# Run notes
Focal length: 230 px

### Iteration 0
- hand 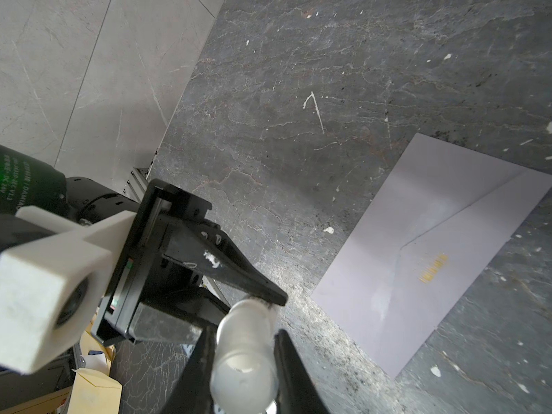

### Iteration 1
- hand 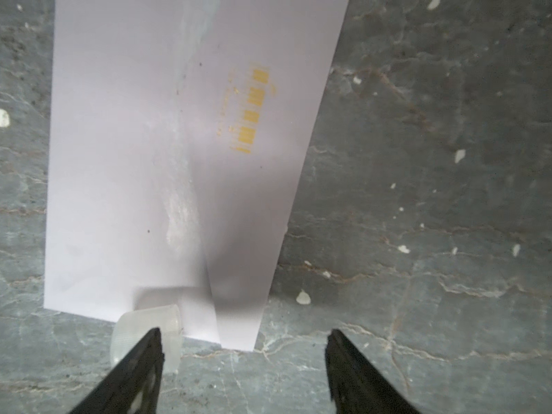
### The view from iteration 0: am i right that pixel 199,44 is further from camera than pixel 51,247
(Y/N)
Y


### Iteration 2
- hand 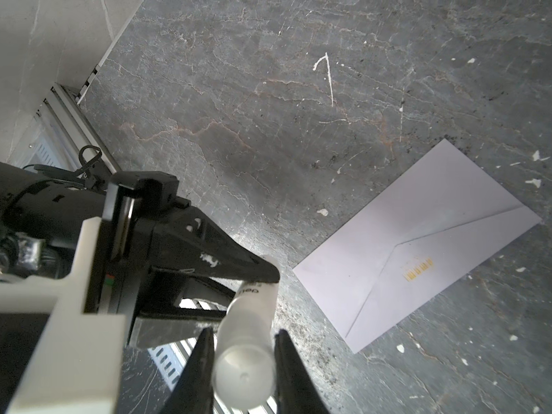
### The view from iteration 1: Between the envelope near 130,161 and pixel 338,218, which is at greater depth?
pixel 338,218

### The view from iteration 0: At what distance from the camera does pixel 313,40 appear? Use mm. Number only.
371

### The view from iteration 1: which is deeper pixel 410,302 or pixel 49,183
pixel 410,302

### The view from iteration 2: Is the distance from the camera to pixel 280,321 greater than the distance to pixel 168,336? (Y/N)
Y

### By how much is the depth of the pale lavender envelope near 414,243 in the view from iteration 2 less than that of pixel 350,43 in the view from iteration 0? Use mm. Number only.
62

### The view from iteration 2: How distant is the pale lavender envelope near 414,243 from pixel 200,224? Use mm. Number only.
236

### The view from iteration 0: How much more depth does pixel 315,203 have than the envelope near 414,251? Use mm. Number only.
66

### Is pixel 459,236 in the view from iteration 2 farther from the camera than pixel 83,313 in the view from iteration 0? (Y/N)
Y

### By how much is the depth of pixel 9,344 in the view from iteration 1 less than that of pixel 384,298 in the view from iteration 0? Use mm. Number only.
164

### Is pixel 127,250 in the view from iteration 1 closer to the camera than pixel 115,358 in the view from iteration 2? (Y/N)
N

